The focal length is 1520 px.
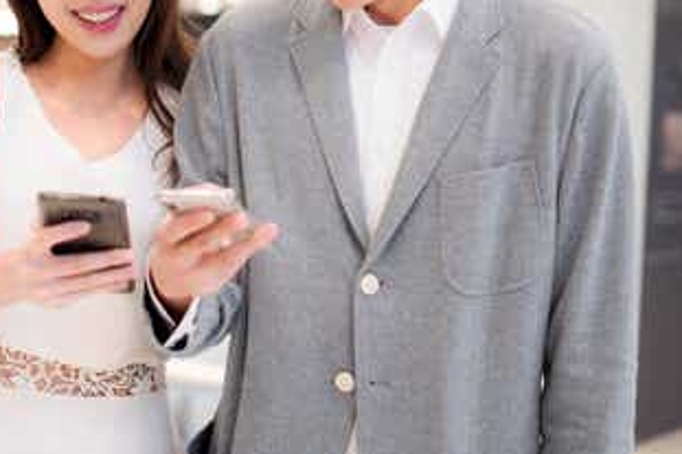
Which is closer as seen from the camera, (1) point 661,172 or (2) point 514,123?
(2) point 514,123

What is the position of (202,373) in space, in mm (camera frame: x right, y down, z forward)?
(-466, 497, 5145)

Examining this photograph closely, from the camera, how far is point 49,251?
5.42ft

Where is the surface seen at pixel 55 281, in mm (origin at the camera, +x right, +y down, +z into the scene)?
(-314, 61, 1662)

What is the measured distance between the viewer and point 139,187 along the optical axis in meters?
1.94

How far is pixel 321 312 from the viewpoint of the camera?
165 centimetres

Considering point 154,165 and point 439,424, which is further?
point 154,165

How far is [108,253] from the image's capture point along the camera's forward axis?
1.67 m

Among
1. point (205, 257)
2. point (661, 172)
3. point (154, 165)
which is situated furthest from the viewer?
point (661, 172)

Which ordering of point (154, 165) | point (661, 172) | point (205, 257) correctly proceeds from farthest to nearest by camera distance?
1. point (661, 172)
2. point (154, 165)
3. point (205, 257)

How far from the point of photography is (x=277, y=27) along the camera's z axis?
1744 mm

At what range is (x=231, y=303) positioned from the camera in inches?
66.8

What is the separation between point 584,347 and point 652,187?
5.89m

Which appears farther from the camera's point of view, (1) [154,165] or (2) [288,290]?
(1) [154,165]

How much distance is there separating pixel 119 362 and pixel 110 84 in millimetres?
382

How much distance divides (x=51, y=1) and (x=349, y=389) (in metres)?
0.67

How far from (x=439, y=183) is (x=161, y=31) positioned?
576mm

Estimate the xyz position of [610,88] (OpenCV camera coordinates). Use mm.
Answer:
(284, -147, 1662)

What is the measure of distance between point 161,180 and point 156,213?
43mm

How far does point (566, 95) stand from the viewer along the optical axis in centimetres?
164

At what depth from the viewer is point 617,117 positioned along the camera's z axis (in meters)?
1.66

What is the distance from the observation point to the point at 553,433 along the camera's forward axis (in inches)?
65.6

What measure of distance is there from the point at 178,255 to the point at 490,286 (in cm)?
34
